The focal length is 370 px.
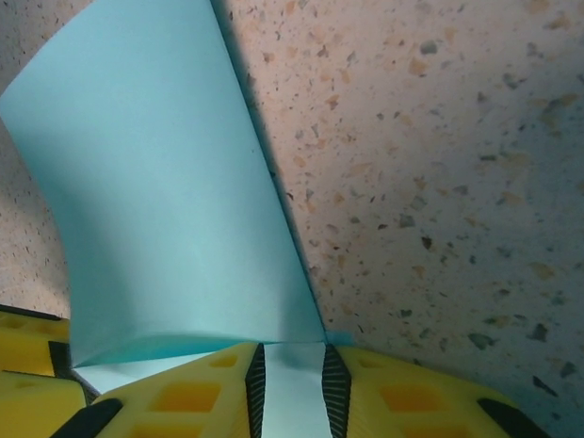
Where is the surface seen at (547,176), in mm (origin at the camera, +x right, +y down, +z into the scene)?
(41, -7, 58)

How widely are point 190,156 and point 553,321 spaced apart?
93 mm

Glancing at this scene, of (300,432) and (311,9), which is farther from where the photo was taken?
(300,432)

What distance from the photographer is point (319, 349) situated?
93 millimetres

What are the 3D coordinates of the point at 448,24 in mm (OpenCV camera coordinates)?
(27, -33, 62)

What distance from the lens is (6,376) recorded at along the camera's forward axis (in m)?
0.098

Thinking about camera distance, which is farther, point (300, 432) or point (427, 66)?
point (300, 432)

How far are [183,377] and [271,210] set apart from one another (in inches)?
1.68

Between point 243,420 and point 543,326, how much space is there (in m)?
0.055

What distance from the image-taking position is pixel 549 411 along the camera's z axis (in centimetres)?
6.5

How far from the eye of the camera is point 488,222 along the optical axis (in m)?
0.065

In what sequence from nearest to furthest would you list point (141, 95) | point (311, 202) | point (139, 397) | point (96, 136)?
1. point (139, 397)
2. point (311, 202)
3. point (141, 95)
4. point (96, 136)

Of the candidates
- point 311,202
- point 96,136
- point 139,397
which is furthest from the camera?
point 96,136

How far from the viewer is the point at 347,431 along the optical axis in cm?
7.4

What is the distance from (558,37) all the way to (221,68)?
0.230 ft

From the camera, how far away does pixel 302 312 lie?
9.3 cm

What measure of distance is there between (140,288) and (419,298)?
0.344 ft

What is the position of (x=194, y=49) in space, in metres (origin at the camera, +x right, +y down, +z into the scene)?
(-0.026, -0.045, 0.097)

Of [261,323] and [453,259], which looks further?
[261,323]

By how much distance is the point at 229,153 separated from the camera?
3.81 inches

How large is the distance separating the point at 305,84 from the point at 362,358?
0.061 meters

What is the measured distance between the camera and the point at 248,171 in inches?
3.72

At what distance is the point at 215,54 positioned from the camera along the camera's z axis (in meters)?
0.094
